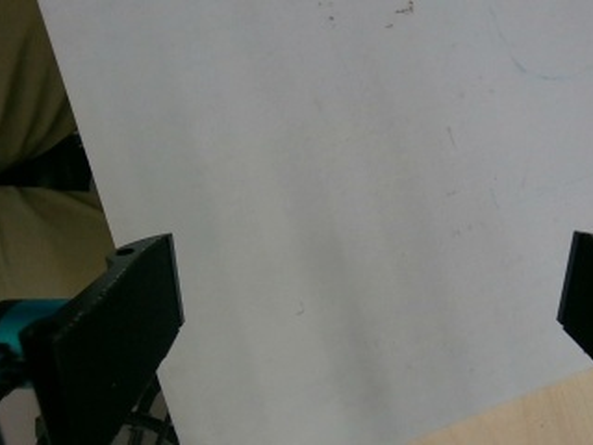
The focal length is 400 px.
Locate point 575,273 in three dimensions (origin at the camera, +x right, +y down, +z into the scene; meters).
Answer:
(0.065, 0.012, 0.089)

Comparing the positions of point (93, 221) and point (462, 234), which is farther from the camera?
point (93, 221)

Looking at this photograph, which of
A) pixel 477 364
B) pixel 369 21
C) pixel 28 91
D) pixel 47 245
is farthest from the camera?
pixel 28 91

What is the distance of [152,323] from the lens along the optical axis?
0.283 feet

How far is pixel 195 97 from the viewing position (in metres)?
0.28

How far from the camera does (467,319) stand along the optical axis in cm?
26.3

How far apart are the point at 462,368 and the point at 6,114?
0.49 metres

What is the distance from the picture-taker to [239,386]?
26.3 centimetres

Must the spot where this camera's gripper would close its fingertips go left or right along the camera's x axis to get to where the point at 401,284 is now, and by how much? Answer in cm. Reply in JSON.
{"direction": "right", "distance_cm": 5.3}

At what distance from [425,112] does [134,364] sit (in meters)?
0.25

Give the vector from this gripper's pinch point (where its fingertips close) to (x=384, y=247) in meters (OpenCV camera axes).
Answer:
(0.043, 0.010, 0.157)

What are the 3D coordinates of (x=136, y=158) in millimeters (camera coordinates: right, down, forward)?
(-106, -43, 276)

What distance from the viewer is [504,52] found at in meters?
0.28

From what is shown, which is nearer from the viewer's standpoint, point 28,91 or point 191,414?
point 191,414

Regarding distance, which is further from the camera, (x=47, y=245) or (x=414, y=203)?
(x=47, y=245)

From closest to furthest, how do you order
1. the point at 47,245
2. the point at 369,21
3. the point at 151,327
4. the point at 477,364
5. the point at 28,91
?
1. the point at 151,327
2. the point at 477,364
3. the point at 369,21
4. the point at 47,245
5. the point at 28,91

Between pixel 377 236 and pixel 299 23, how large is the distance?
0.16m

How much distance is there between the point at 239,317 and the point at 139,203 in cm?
10.1

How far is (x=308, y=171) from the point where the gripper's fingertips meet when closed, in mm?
167

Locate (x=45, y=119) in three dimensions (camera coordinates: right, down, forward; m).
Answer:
(-0.275, -0.113, 0.461)

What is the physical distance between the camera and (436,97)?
0.28 metres

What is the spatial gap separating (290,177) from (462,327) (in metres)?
0.15

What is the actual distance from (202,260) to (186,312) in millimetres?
35

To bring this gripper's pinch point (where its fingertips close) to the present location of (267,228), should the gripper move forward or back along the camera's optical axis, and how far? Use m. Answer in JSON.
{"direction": "forward", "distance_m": 0.159}

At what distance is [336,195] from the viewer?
0.891ft

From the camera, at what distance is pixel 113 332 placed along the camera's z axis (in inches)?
2.87

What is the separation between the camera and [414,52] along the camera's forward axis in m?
0.28
